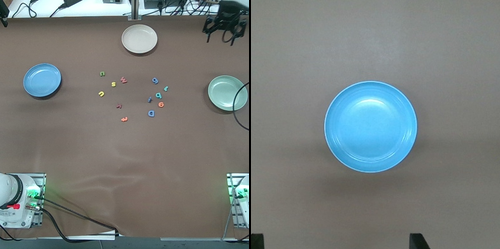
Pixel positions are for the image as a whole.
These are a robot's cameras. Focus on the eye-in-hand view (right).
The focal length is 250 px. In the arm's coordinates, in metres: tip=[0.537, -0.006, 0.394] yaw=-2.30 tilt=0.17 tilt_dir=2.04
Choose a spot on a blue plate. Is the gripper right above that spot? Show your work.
Blue plate: pixel (369, 127)
Spot straight below the gripper: (358, 130)
Offset right in the picture ≈ 0.024 m
Offset up in the picture ≈ 0.006 m
Picture right, in the arm's axes = (cos(yaw), sin(yaw)) = (cos(-2.30), sin(-2.30)) = (-0.666, -0.746)
Picture up, in the arm's axes = (-sin(yaw), cos(yaw)) = (0.746, -0.666)
Move = offset right · picture right + offset up · picture up = 0.024 · (-0.666, -0.746) + 0.006 · (0.746, -0.666) = (-0.012, -0.022) m
Target = tip + move = (0.537, -0.006) + (-0.012, -0.022) = (0.525, -0.028) m
Distance to move = √((-0.012)² + (-0.022)²) = 0.025 m
Lined up (within 0.02 m)? 0.025 ≥ 0.02, so no
